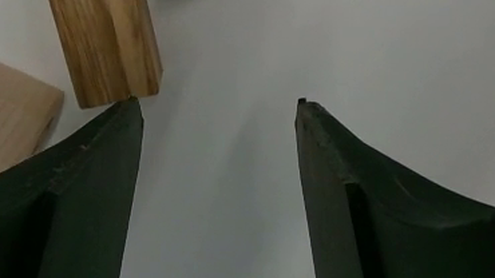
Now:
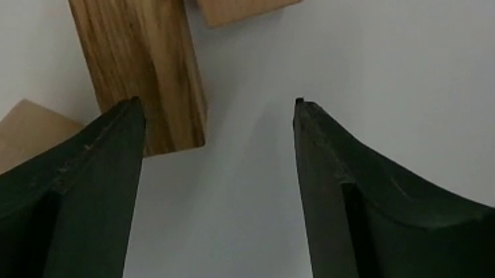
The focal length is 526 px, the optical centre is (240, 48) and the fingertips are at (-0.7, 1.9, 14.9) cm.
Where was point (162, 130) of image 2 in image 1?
[121, 80]
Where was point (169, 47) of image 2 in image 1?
[126, 6]
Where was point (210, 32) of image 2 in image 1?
out of view
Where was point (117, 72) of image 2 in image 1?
[81, 28]
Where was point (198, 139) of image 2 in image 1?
[152, 88]
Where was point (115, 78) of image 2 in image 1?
[80, 33]
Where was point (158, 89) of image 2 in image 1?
[117, 42]
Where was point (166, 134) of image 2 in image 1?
[124, 83]
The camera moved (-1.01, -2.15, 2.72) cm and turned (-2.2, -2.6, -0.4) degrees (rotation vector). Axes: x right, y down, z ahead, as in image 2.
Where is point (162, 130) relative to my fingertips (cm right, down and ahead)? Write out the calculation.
In image 1: (121, 80)
Lens distortion: small
With the camera's turn undone = (121, 80) rotated by (2.2, 2.6, 0.4) degrees = (146, 59)
Disparity in y = 59 − 130 = -71 px
Pixels from centre = 59 − 48 = 11 px
Depth = (focal length × move down − pixels from centre × move ahead) / disparity = (526 × (-2.15) − 11 × 2.72) / (-71) = (-1130.9 − 29.92) / (-71) = -1160.82 / (-71) = 16.3 cm
Right of the camera = (x − centre x) × depth / focal length = (162 − 240) × 16.3 / 526 = -2.4 cm
Down from the camera = (y − centre y) × depth / focal length = (130 − 48) × 16.3 / 526 = 2.5 cm
From the fingertips = (right, down, depth) − fingertips = (-2.4, 2.5, 16.3) − (-0.7, 1.9, 14.9) = (-1.7, 0.6, 1.4) cm
Between the fingers? maybe
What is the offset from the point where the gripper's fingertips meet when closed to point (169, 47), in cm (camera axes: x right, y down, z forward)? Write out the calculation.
In image 1: (126, 6)
Lens distortion: small
With the camera's turn undone = (126, 6) rotated by (2.2, 2.6, 0.4) degrees = (151, -15)
Disparity in y = -15 − 47 = -62 px
Pixels from centre = -15 − 48 = -63 px
Depth = (focal length × move down − pixels from centre × move ahead) / disparity = (526 × (-2.15) − (-63) × 2.72) / (-62) = (-1130.9 − (-171.36)) / (-62) = -959.54 / (-62) = 15.5 cm
Right of the camera = (x − centre x) × depth / focal length = (169 − 240) × 15.5 / 526 = -2.1 cm
Down from the camera = (y − centre y) × depth / focal length = (47 − 48) × 15.5 / 526 = 0.0 cm
From the fingertips = (right, down, depth) − fingertips = (-2.1, 0.0, 15.5) − (-0.7, 1.9, 14.9) = (-1.4, -1.9, 0.6) cm
Between the fingers? no
